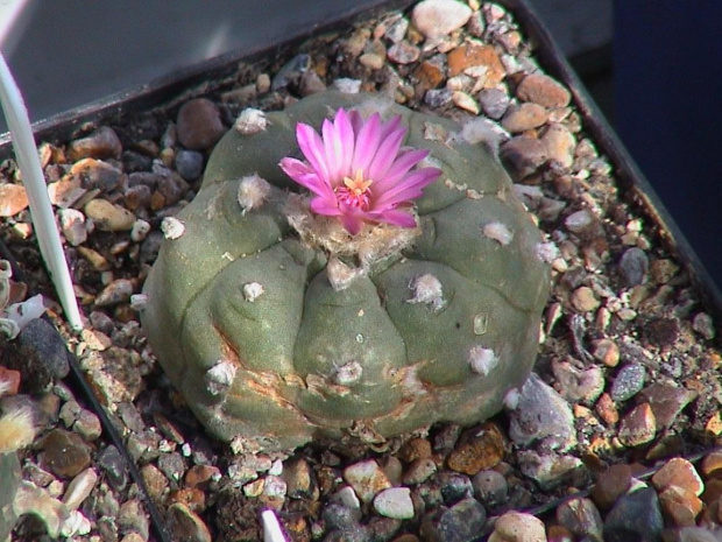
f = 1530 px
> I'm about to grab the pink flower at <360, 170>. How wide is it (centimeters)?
About 2.2 cm across.
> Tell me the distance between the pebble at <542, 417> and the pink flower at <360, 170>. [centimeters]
About 6.0 cm.
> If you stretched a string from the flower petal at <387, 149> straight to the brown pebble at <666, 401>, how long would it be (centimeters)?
Best guess: 7.4 cm.
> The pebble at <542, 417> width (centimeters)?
1.1 cm wide.
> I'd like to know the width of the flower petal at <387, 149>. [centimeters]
Probably around 0.3 cm.
